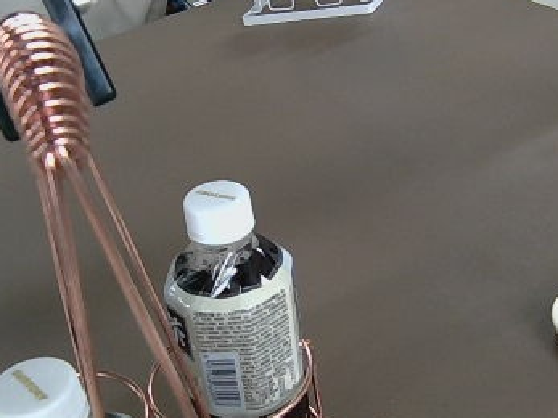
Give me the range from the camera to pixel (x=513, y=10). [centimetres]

100.4

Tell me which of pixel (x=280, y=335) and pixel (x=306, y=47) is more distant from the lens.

pixel (x=306, y=47)

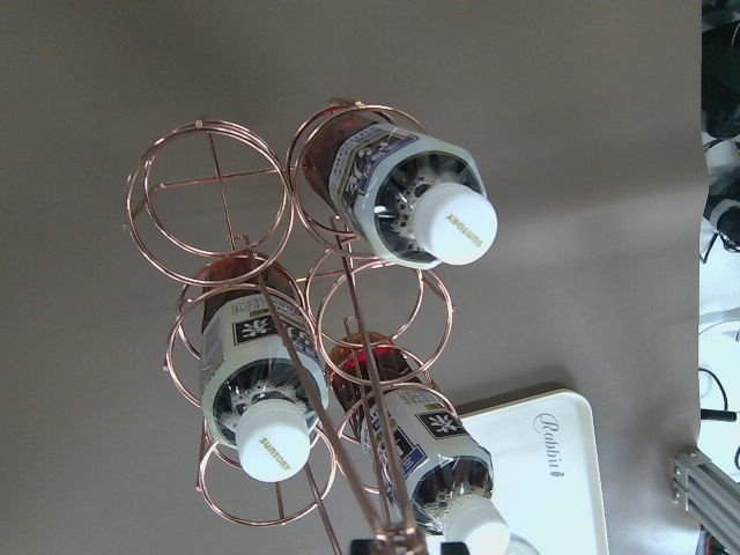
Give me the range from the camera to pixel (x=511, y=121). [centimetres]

51.3

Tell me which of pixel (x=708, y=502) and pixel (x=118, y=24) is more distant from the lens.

pixel (x=708, y=502)

